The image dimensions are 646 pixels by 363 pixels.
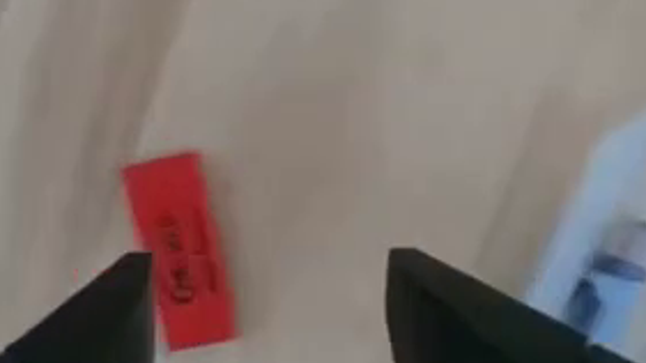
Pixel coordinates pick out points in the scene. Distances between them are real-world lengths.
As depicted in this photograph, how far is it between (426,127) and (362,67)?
2.2 centimetres

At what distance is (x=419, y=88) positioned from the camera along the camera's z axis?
0.652 feet

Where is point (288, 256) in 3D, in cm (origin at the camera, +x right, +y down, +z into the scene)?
(-1.0, 2.0, 20.0)

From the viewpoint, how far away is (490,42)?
19.9 centimetres

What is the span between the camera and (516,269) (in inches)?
8.02

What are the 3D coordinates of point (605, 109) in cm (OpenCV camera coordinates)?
(6.9, -1.8, 20.1)

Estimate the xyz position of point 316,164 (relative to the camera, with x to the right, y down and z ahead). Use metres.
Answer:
(-0.002, -0.005, 0.199)

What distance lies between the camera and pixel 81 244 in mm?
198

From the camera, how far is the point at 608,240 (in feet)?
0.666

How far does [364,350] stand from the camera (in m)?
0.203

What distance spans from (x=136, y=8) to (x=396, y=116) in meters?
0.073

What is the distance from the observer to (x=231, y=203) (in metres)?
0.199

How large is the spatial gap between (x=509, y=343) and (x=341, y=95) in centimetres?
12.3

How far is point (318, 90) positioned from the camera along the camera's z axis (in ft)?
0.648

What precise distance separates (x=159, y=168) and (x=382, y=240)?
6.1 centimetres

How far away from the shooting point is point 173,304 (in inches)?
7.76

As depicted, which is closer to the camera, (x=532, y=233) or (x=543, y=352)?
(x=543, y=352)

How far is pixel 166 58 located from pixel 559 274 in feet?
0.373

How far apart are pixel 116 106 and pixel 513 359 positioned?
0.469ft

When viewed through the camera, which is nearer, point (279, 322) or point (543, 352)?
point (543, 352)

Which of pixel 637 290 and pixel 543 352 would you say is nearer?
pixel 543 352
